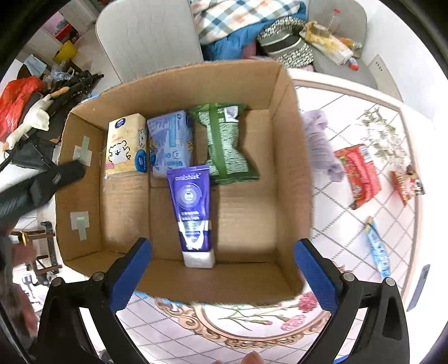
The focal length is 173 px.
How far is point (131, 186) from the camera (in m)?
0.262
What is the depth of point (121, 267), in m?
0.071
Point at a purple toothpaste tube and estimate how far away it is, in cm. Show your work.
Position in the image: (191, 206)
Edge pixels: (175, 218), (210, 216)
Size in the image = sqrt((210 - 175)^2 + (218 - 216)^2) = 35 px
Physical size: about 4.6 cm
Depth = focal length * physical size / size in the image = 173 * 4.6 / 35 = 22.7 cm
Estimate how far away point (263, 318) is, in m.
0.230
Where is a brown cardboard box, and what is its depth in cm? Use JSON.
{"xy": [291, 156], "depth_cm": 17.1}
